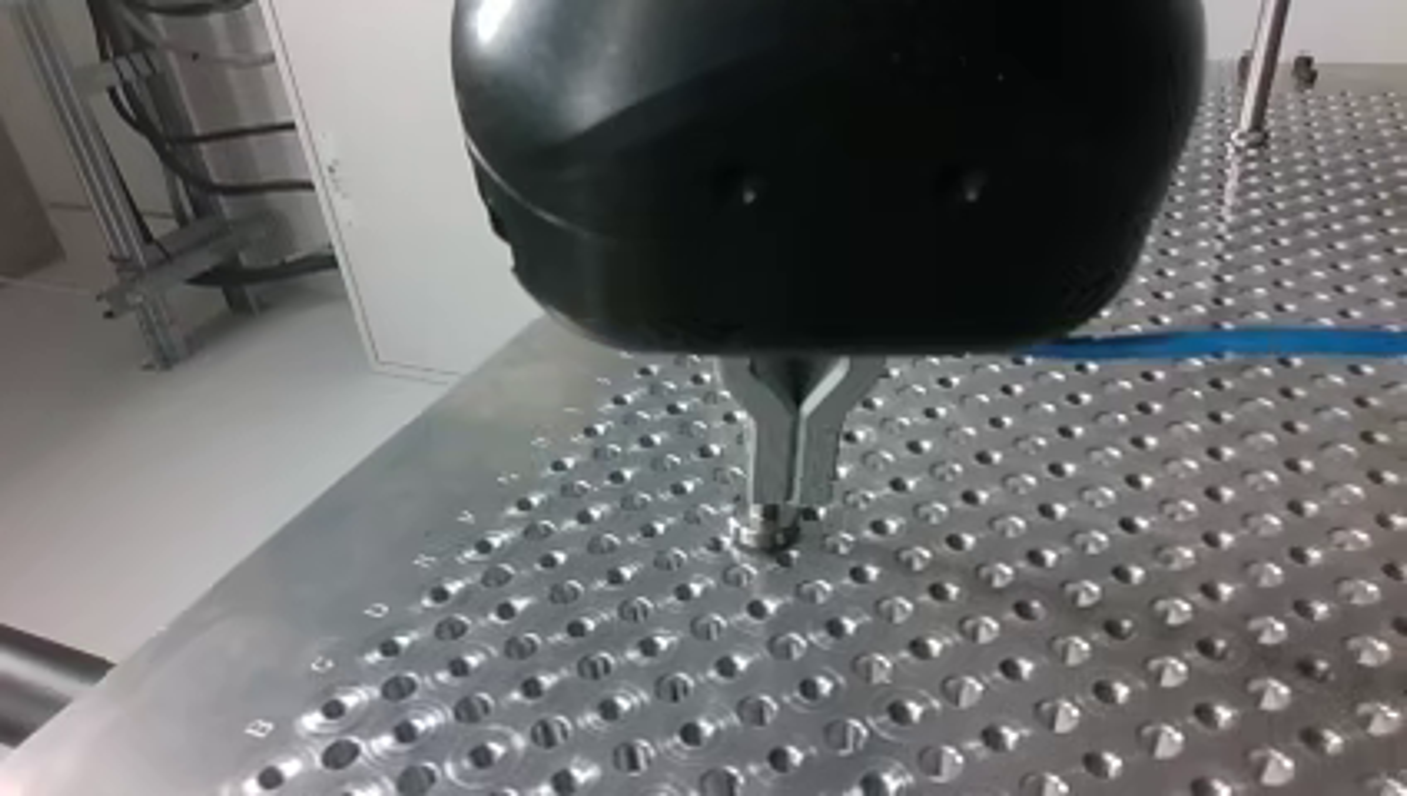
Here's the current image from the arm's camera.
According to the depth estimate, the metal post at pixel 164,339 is one thousand nine hundred two millimetres from the camera.
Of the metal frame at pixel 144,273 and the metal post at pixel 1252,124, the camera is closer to the metal post.
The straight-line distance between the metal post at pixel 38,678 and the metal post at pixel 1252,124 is five hundred fifty-six millimetres.
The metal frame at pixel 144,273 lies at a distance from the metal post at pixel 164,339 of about one hundred thirty-three millimetres.
